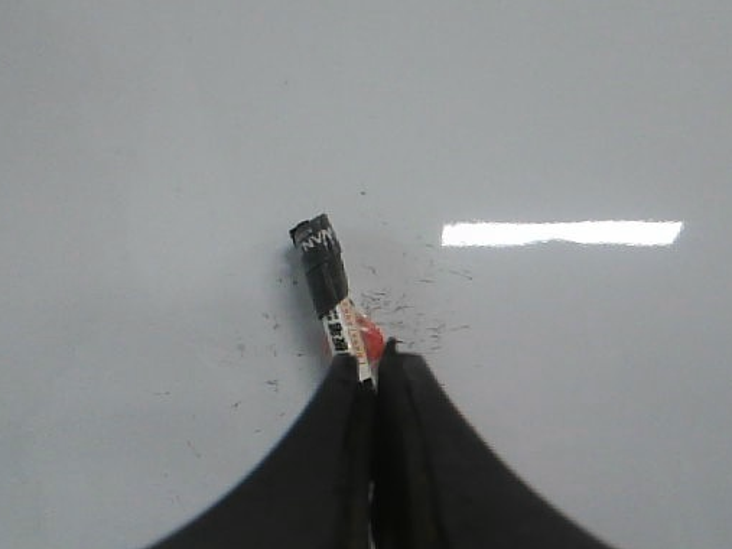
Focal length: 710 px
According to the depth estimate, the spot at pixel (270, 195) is 14.2in from the camera.
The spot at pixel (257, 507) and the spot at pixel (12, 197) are 13.5in apart.
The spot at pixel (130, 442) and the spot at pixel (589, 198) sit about 10.3in from each other.
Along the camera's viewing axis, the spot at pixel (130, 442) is 14.4in out.
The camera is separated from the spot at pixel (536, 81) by 13.9in.
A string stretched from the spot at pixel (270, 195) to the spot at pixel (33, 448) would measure 6.9in.
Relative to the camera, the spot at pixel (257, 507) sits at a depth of 2.9in.
